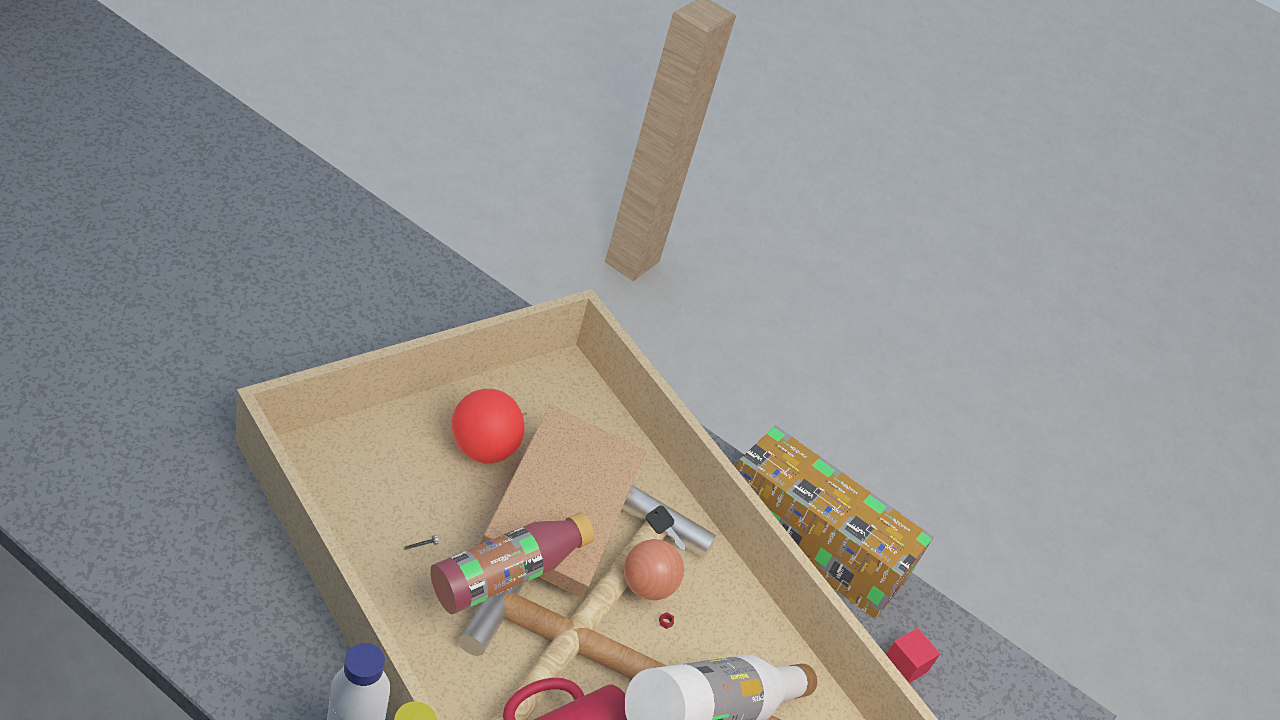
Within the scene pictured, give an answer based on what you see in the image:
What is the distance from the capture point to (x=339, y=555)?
1.17 m

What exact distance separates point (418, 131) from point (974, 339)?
141.5cm

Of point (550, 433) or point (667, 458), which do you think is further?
point (667, 458)

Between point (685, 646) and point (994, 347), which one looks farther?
point (994, 347)

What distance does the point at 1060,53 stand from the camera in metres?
4.28

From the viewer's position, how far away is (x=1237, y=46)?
4.60m

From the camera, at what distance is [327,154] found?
3.13 metres

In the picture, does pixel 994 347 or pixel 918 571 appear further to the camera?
pixel 994 347

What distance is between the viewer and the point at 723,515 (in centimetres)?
136.2

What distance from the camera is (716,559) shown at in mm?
1349

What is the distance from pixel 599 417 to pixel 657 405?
0.241ft

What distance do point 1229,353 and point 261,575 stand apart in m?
2.82

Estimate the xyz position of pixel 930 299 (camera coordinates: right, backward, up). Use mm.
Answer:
(698, -3257, 145)

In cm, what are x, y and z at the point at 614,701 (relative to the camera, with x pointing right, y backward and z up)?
(-2.1, -112.9, -28.4)

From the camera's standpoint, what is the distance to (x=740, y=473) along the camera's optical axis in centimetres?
136.1

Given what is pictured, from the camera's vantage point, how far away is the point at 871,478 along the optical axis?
279.8cm

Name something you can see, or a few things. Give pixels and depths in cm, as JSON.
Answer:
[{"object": "key", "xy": [664, 524], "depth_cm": 132.7}, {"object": "block", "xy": [913, 655], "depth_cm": 128.3}]

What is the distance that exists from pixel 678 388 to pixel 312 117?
1126 mm
